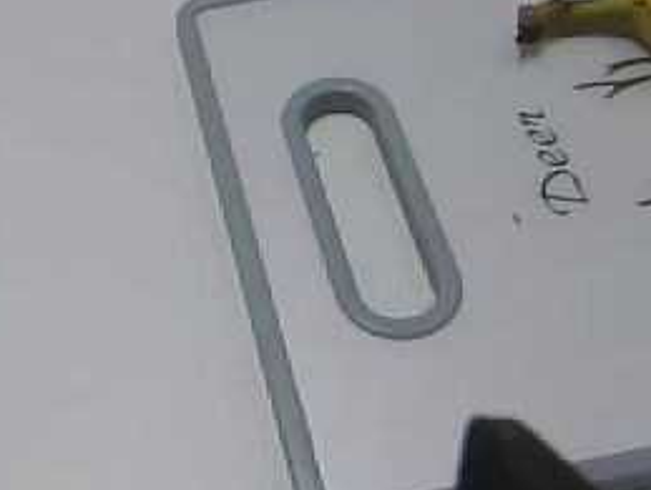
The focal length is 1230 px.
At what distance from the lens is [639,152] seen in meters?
0.438

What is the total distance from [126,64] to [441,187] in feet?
0.437

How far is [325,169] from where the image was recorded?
0.437m

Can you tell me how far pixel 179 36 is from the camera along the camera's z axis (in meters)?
0.476

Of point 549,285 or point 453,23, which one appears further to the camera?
point 453,23

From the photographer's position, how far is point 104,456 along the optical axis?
372mm

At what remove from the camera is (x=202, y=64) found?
46.7 centimetres

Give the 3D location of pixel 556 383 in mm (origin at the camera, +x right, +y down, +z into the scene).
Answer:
(68, 41, 384)

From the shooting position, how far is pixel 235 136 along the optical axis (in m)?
0.445

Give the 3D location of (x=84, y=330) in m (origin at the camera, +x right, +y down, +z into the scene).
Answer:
(-0.079, 0.028, 0.399)

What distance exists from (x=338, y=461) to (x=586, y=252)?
0.362 ft

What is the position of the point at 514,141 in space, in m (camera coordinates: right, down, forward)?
(0.065, -0.036, 0.441)

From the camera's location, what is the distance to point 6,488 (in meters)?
0.366

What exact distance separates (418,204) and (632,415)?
0.096 meters

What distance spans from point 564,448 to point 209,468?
27.0 centimetres

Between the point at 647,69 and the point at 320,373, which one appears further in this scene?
the point at 647,69

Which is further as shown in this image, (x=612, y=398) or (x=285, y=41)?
(x=285, y=41)

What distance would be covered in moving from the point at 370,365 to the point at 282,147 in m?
0.095

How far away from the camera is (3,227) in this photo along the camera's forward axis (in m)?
0.424

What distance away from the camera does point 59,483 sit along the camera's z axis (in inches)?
14.42

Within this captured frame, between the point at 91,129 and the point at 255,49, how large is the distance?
0.071 m
